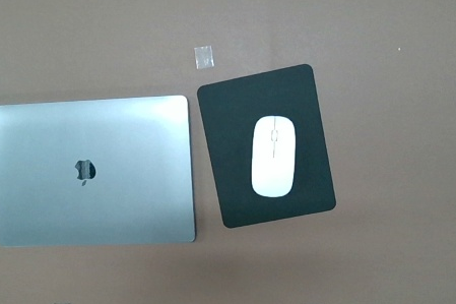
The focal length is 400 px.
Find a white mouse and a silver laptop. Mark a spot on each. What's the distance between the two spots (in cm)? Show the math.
White mouse: pixel (273, 143), depth ≈ 55.1 cm
Silver laptop: pixel (87, 172), depth ≈ 56.9 cm
Difference in the image plane ≈ 26.9 cm
Depth difference = 56.9 - 55.1 = 1.8 cm
Straight-line distance = √(difference in the image plane² + depth difference²) = √(26.9² + 1.8²) = 27.0 cm
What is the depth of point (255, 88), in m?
0.55
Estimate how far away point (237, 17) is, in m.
0.54
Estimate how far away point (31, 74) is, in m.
0.57
